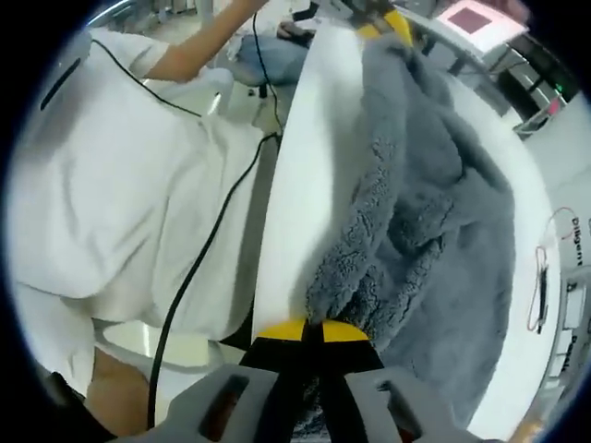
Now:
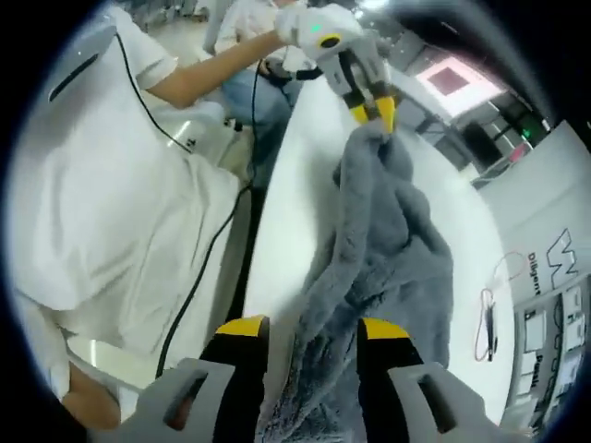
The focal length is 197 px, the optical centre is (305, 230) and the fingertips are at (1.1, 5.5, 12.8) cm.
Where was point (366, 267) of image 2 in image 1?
[416, 201]
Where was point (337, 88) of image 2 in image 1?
[339, 15]
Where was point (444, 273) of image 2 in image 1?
[507, 215]
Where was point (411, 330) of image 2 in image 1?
[473, 286]
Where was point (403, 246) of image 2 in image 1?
[457, 178]
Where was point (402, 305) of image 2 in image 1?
[462, 254]
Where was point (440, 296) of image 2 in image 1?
[504, 245]
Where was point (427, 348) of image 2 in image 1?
[487, 310]
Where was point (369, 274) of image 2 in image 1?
[423, 211]
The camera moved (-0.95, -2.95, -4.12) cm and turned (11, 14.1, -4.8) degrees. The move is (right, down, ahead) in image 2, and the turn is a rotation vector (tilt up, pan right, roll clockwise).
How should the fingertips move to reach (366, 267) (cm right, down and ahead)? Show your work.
Same point in image 1: (416, 201)
Lens distortion: too large to triangulate
Depth by eye ≈ 19.7 cm
Right of the camera ≈ 6.3 cm
Down from the camera ≈ 3.9 cm
Offset = (right, down, depth) − fingertips = (6.3, 3.9, 19.7) − (1.1, 5.5, 12.8) = (5.2, -1.6, 6.9) cm
Would the fingertips close on that exact spot? no
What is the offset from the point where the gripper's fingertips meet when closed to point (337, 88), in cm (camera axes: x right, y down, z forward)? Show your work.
Same point in image 1: (339, 15)
Lens distortion: too large to triangulate
Depth by eye ≈ 20.6 cm
Right of the camera ≈ 4.2 cm
Down from the camera ≈ -18.7 cm
Offset = (right, down, depth) − fingertips = (4.2, -18.7, 20.6) − (1.1, 5.5, 12.8) = (3.1, -24.2, 7.8) cm
Would the fingertips close on that exact spot? no
